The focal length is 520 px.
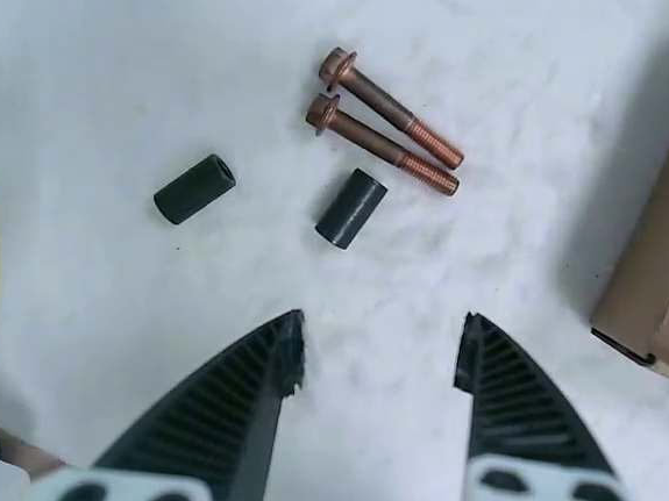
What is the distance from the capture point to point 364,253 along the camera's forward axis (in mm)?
247

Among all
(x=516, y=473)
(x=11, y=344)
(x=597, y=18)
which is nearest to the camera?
(x=516, y=473)

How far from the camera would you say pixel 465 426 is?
9.80 inches

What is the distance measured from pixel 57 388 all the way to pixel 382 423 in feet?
0.550

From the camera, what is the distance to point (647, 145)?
225 millimetres

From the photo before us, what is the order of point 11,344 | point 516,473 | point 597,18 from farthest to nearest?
point 11,344 > point 597,18 > point 516,473

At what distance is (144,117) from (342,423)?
0.176 metres

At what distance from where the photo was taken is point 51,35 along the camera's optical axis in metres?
0.258

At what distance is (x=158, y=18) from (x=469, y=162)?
16.0 centimetres

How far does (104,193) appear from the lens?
0.859 feet

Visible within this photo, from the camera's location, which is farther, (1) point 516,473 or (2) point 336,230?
(2) point 336,230

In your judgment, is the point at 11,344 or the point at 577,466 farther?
the point at 11,344

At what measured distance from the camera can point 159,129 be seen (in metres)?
0.254

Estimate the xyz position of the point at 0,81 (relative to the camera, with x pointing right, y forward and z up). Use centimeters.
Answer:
(-16.6, 26.4, 8.4)

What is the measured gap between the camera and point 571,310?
9.31 inches

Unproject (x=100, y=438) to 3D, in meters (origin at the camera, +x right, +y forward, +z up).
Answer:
(-0.120, 0.276, -0.097)

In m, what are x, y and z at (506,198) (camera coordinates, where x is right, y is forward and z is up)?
(0.078, 0.235, 0.024)

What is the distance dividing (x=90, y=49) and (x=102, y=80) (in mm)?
16

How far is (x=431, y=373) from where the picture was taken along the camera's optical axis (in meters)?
0.249

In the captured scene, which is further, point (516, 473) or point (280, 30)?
point (280, 30)

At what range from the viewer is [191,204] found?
0.239 metres

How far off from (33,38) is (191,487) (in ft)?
0.862

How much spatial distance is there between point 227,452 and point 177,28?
8.65 inches
